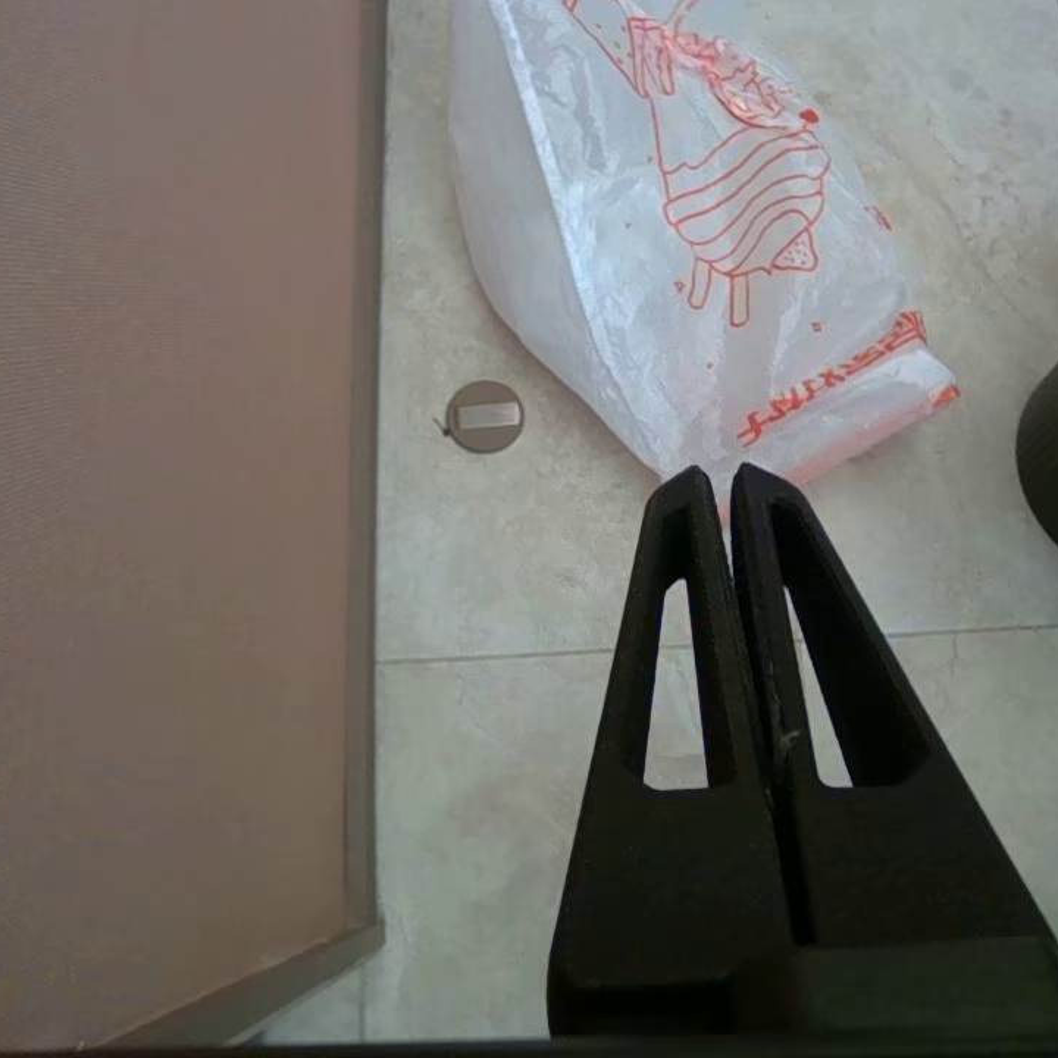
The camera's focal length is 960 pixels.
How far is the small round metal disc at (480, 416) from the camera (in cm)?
73.0
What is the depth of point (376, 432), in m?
0.705
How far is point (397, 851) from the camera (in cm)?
62.1
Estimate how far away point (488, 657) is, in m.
0.667
